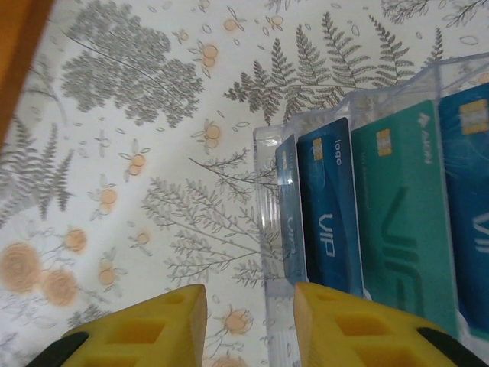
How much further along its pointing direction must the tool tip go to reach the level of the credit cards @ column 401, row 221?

around 31 mm

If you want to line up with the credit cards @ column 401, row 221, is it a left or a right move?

right

